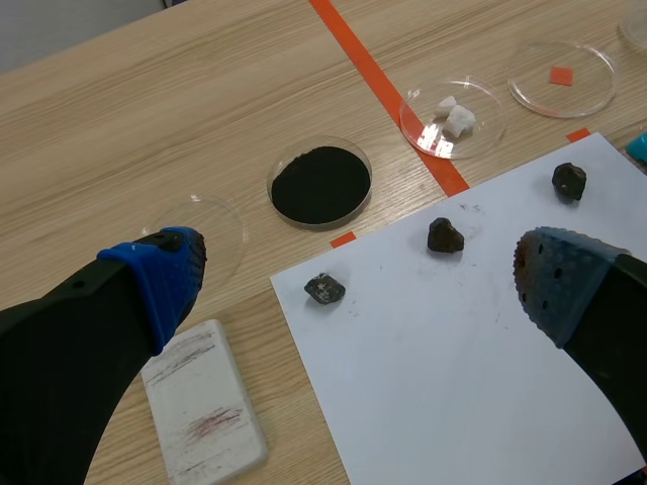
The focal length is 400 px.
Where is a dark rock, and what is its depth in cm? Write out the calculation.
Pixel: (443, 239)
Endpoints: (445, 218), (445, 252)
Size in pixels = 252 − 218 = 34 px
Actual size ≈ 2.4 cm
Distance from the camera = focal length × actual size ÷ size in pixels = 400 × 2.4 ÷ 34 = 28.2 cm
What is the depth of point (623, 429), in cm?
23.6
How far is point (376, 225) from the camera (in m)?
0.32
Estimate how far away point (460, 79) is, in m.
0.37
